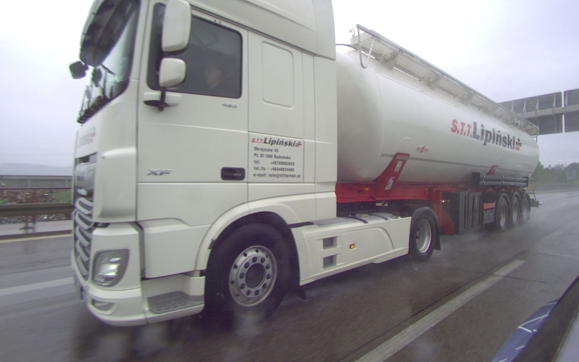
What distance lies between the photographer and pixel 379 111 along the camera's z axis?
15.2 feet

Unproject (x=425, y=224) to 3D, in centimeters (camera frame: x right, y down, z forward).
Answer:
(266, 81, 598)

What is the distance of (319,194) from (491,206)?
6526mm

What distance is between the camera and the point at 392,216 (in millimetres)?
5372

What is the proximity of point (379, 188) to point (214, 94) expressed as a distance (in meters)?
3.76

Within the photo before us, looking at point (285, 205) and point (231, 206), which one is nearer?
point (231, 206)

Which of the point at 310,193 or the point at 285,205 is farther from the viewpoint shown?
the point at 310,193

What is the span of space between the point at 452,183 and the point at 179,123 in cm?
715

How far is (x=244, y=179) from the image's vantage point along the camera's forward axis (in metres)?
3.02

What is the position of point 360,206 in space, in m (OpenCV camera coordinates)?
(1.33, 0.45, 5.72)

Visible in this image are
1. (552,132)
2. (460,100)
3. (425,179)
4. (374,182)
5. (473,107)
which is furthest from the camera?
(552,132)

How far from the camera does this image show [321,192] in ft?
12.3

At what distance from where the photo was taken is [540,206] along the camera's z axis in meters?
11.4

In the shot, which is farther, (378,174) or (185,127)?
(378,174)

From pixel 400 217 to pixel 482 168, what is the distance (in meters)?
4.59

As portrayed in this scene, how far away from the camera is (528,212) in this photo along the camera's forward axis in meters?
9.70

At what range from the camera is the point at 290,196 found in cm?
338

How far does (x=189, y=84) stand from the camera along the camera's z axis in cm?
259

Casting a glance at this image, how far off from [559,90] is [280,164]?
1452 inches

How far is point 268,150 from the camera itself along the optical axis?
3.21m

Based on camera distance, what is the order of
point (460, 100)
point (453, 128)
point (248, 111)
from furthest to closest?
point (460, 100)
point (453, 128)
point (248, 111)

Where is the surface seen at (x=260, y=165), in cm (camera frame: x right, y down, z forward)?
(-31, -16, 313)

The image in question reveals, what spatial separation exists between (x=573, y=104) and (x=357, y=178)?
109 ft
